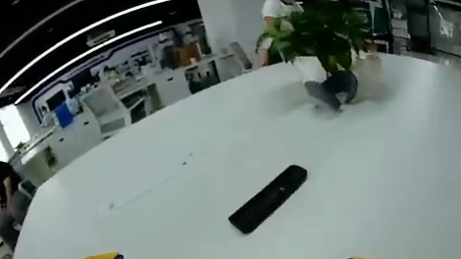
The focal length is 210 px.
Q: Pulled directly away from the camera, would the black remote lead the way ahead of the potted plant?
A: no
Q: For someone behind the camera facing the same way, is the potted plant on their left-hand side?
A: no
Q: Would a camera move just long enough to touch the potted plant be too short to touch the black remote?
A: no
